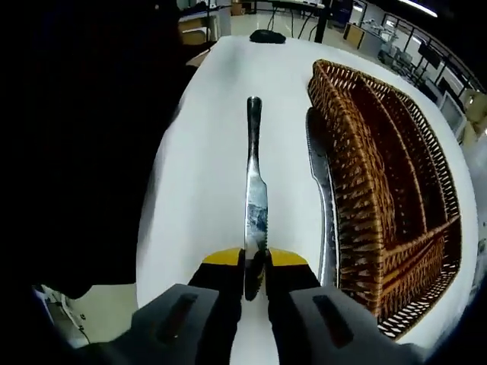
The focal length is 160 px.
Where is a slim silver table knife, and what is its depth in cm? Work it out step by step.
Pixel: (255, 190)
Opposite edges: (246, 198), (267, 198)
Size in the image = 267 - 246 = 21 px
True size ≈ 1.9 cm
Distance from the camera = focal length · true size / size in the image = 160 · 1.9 / 21 = 14.5 cm
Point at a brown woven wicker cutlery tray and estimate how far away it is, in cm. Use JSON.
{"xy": [388, 176], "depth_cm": 14.3}
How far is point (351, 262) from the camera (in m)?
0.10
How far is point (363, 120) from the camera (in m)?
0.18
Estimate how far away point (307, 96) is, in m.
0.21
